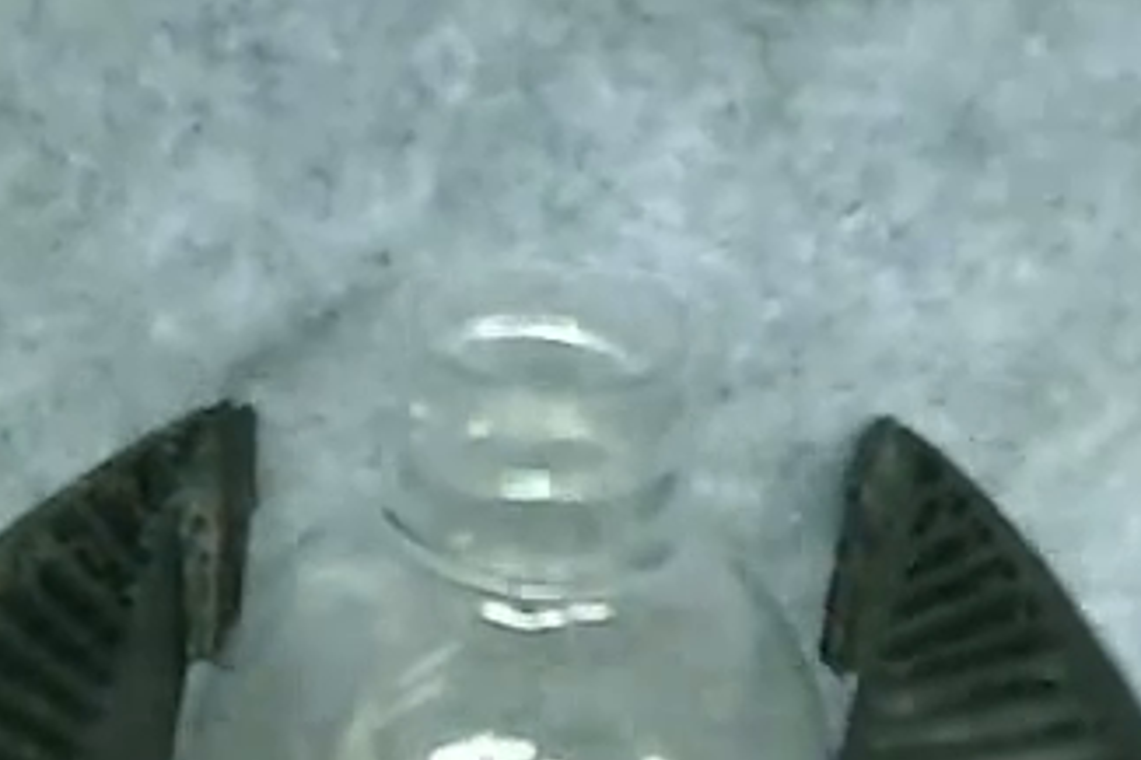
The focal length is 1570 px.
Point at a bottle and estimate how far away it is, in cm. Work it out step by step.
Pixel: (512, 747)
Opposite edges: (239, 635), (789, 635)
Apparent size = 789 - 239 = 550 px
Physical size: about 4.0 cm
Depth = focal length * physical size / apparent size = 1570 * 4.0 / 550 = 11.4 cm
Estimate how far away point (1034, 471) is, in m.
0.117
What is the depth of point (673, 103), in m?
0.107
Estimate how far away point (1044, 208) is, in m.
0.109
